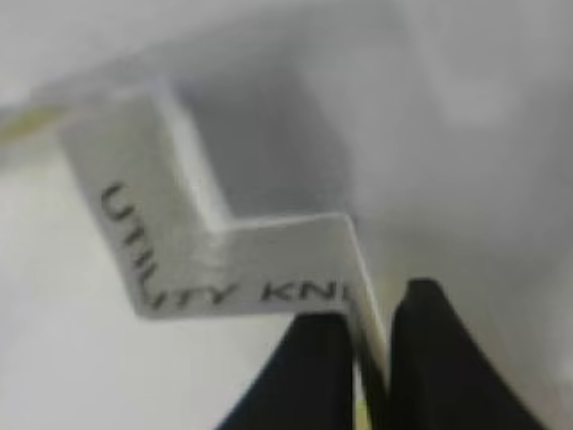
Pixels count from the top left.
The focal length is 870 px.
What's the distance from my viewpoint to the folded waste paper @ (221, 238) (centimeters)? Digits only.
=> 13.8
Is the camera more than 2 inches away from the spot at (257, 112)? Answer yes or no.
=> yes
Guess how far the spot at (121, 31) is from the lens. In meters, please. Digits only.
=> 0.133
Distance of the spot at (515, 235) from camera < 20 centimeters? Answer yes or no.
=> yes
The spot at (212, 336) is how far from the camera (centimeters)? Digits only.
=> 14.6
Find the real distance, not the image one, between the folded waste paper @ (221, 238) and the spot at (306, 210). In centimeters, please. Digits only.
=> 1.4
